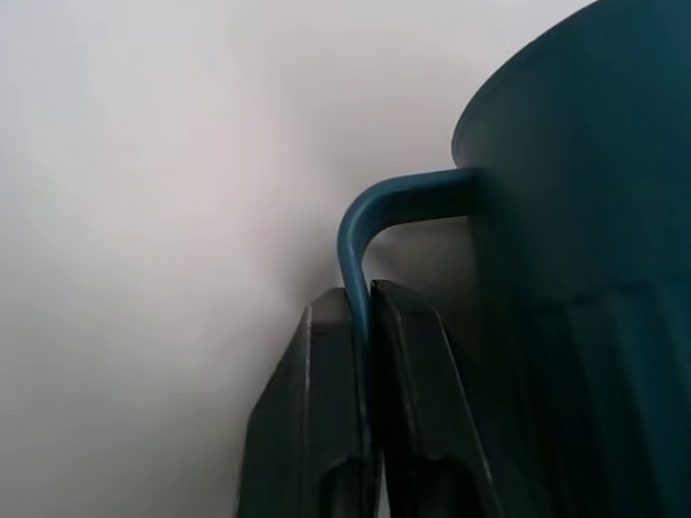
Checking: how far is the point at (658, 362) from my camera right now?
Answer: Roughly 6.3 centimetres.
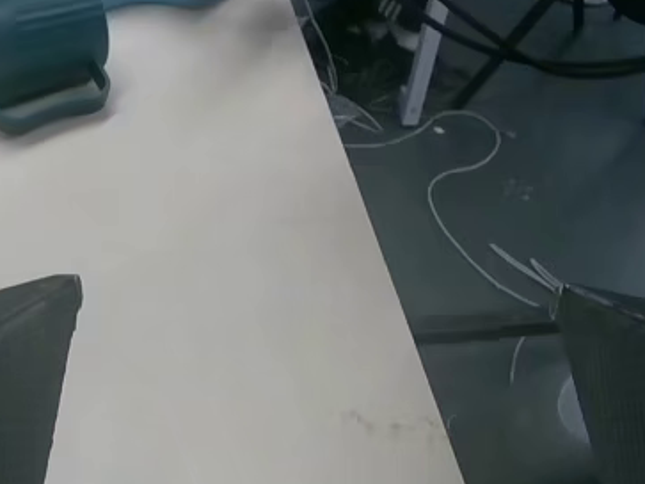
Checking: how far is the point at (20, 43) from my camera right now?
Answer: Roughly 38.1 centimetres.
